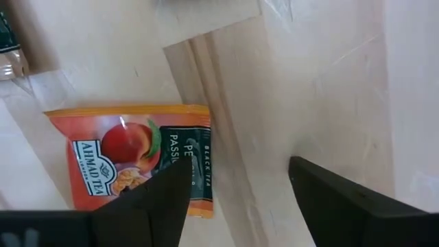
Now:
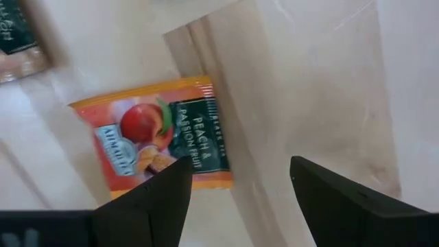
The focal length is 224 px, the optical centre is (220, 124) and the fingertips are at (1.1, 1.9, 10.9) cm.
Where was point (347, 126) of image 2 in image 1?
[348, 155]
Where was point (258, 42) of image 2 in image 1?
[264, 66]
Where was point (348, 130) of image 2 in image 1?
[348, 159]
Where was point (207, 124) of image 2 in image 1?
[197, 153]
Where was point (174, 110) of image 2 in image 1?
[164, 135]
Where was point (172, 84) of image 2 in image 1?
[166, 107]
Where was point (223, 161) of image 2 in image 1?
[207, 191]
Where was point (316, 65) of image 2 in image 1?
[321, 93]
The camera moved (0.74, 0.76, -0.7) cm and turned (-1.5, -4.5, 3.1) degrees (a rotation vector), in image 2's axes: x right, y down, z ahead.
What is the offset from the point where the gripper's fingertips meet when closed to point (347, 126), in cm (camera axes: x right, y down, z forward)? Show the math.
In image 1: (348, 155)
Lens distortion: small
Corrected for the turn = (348, 155) rotated by (1.5, 4.5, -3.1) degrees = (373, 143)
Disparity in x = 373 - 347 = 26 px
Pixels from centre = 373 - 220 = 153 px
Depth = (focal length * move right - pixels from centre * move ahead) / disparity = (224 * 0.74 - 153 * (-0.7)) / 26 = (165.76 - (-107.1)) / 26 = 272.86 / 26 = 10.5 cm
Right of the camera = (x - centre x) * depth / focal length = (347 - 220) * 10.5 / 224 = 6.0 cm
Down from the camera = (y - centre y) * depth / focal length = (126 - 124) * 10.5 / 224 = 0.1 cm
From the fingertips = (right, down, depth) - fingertips = (6.0, 0.1, 10.5) - (1.1, 1.9, 10.9) = (4.9, -1.8, -0.4) cm
Between the fingers? no
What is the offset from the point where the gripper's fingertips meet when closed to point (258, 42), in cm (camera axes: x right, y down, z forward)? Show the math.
In image 1: (264, 66)
Lens distortion: small
Corrected for the turn = (264, 66) rotated by (1.5, 4.5, -3.1) degrees = (280, 56)
Disparity in x = 280 - 258 = 22 px
Pixels from centre = 280 - 220 = 60 px
Depth = (focal length * move right - pixels from centre * move ahead) / disparity = (224 * 0.74 - 60 * (-0.7)) / 22 = (165.76 - (-42)) / 22 = 207.76 / 22 = 9.4 cm
Right of the camera = (x - centre x) * depth / focal length = (258 - 220) * 9.4 / 224 = 1.6 cm
Down from the camera = (y - centre y) * depth / focal length = (42 - 124) * 9.4 / 224 = -3.4 cm
From the fingertips = (right, down, depth) - fingertips = (1.6, -3.4, 9.4) - (1.1, 1.9, 10.9) = (0.5, -5.3, -1.5) cm
Between the fingers? no
